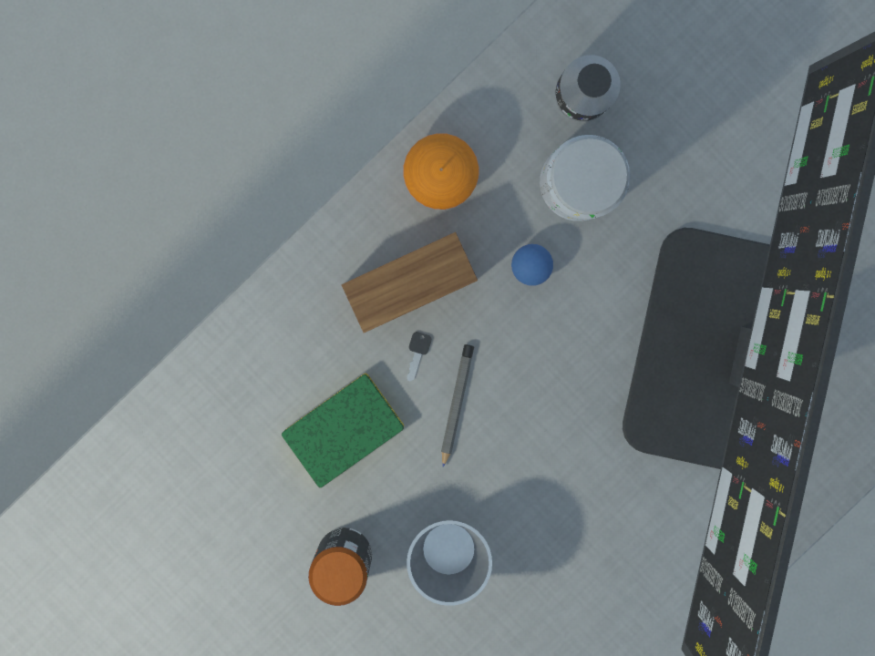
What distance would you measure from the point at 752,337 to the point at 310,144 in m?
1.035

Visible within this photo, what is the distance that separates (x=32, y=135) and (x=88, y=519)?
35.18 inches

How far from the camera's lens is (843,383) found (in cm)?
185.2

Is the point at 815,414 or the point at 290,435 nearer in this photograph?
the point at 815,414

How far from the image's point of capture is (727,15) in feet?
6.037

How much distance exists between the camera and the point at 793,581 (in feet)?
8.608

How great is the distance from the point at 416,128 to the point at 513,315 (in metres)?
0.201

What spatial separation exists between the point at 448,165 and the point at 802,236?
1.188 ft

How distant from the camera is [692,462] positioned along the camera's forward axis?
1.846 m

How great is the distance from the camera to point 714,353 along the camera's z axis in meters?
1.841

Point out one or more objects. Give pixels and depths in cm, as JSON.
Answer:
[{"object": "pencil", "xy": [457, 402], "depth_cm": 184.3}, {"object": "ball", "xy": [532, 264], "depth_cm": 180.8}]

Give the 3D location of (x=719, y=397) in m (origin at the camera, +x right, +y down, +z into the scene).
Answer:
(0.269, 0.067, 1.843)

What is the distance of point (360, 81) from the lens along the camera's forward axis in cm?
260.0

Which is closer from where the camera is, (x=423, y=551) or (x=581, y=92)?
(x=581, y=92)

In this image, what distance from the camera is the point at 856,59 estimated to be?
4.939ft

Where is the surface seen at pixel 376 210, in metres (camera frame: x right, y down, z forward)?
(-0.058, -0.112, 1.846)

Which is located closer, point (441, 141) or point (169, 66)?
point (441, 141)

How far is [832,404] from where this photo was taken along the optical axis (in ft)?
6.079
